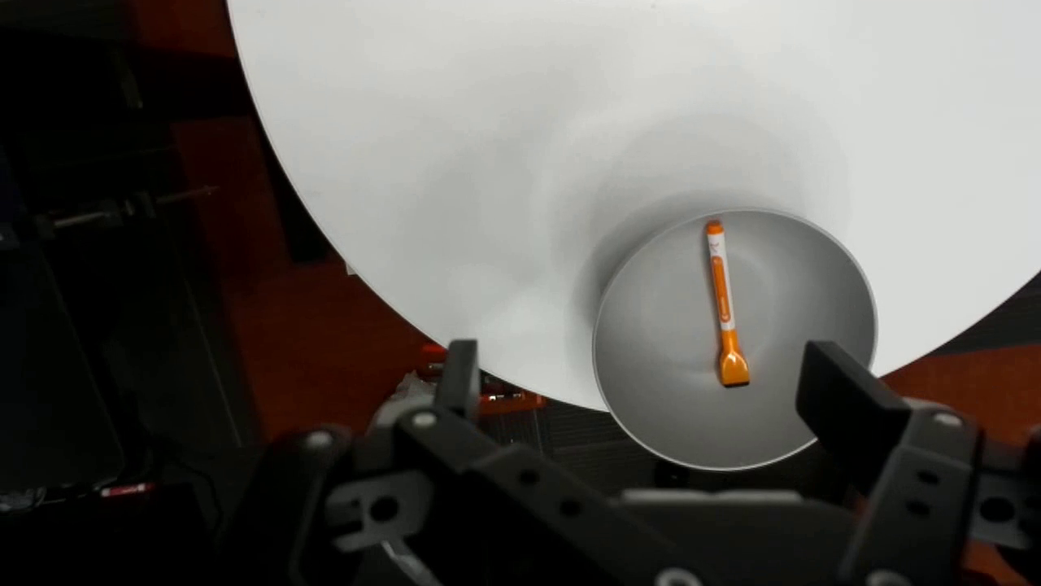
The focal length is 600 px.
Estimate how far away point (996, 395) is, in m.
1.280
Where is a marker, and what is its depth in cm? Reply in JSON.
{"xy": [721, 293], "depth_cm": 38.2}
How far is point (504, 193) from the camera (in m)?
0.398
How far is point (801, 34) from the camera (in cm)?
37.1
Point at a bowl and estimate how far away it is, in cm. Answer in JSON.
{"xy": [659, 317], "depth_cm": 41.1}
